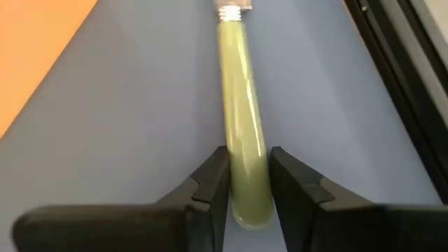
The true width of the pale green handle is 1.5 cm.
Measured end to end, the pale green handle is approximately 9.3 cm.
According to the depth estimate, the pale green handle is 9.1 cm from the camera.
